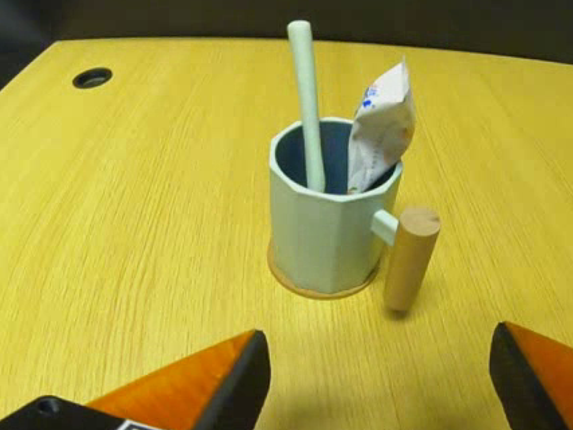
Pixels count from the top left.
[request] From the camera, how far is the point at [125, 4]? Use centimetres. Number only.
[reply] 51.9
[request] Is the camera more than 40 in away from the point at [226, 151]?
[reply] Nope.
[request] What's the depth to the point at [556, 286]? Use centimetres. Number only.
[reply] 28.8
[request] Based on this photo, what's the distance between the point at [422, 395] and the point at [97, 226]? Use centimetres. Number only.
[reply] 28.0
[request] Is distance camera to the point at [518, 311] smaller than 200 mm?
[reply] Nope.
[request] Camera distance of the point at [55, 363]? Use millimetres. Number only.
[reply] 251
